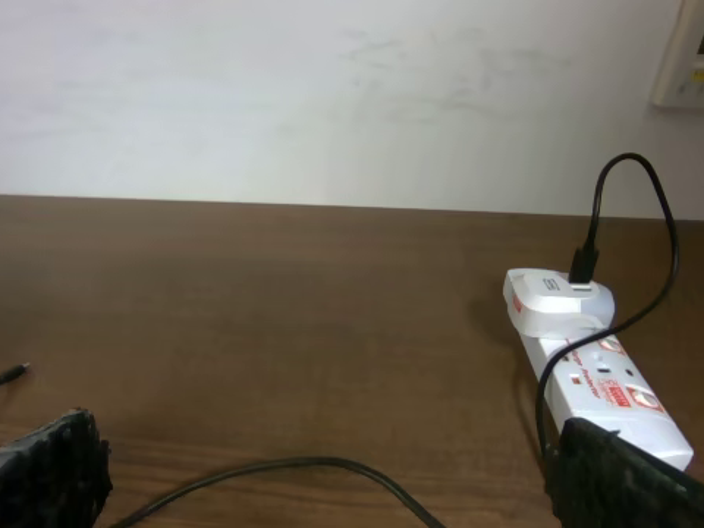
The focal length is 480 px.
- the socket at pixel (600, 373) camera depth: 32.6 cm
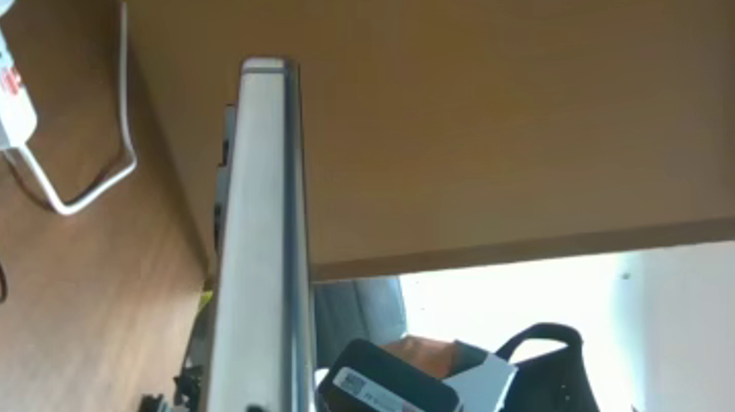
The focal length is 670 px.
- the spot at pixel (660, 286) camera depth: 263.8 cm
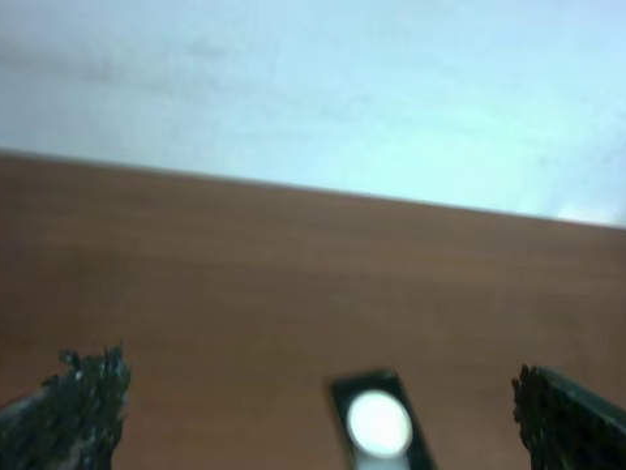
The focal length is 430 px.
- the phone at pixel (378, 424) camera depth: 37.1 cm
